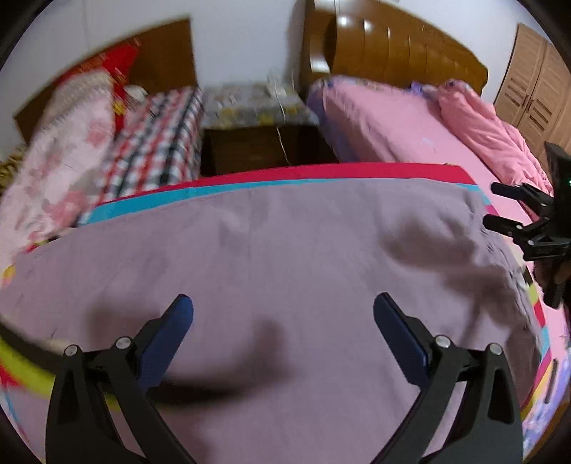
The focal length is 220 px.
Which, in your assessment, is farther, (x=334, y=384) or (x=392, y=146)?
(x=392, y=146)

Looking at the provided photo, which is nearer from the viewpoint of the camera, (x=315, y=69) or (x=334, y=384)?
(x=334, y=384)

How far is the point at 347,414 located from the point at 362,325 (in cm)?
9.1

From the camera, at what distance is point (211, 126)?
2.679 ft

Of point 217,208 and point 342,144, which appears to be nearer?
point 217,208

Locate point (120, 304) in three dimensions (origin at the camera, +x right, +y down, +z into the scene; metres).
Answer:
(-0.176, 0.074, 0.181)

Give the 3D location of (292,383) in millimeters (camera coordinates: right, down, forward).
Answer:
(7, 128, 160)

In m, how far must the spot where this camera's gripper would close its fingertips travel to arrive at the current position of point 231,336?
0.09

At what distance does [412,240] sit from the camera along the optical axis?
0.26 meters

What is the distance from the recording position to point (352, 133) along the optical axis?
2.531 ft

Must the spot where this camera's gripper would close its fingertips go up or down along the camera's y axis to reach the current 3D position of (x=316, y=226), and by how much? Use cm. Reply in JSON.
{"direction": "up", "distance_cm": 4.5}

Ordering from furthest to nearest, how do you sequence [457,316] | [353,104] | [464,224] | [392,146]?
[353,104] → [392,146] → [464,224] → [457,316]

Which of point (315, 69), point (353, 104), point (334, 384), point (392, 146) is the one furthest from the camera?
point (315, 69)

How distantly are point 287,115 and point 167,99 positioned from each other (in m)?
0.61

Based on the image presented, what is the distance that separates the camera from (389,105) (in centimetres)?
76.9

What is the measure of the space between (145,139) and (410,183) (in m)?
0.85

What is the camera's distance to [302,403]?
0.15 meters

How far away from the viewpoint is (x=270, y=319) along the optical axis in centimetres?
19.4

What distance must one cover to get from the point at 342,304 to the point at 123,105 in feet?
3.50

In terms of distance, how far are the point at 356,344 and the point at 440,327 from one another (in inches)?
4.51

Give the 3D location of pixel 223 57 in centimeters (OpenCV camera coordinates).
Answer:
(-32.9, -96.7, 87.5)

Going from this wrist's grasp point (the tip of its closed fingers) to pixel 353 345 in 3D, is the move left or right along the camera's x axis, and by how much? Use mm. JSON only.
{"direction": "right", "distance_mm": 66}

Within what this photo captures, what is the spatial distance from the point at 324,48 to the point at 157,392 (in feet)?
4.62

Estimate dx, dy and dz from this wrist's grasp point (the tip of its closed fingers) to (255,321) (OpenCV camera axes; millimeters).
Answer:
(-27, 44, 61)

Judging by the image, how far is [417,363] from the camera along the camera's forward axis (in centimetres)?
6.3

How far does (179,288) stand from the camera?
7.81 inches

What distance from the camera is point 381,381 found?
0.16m
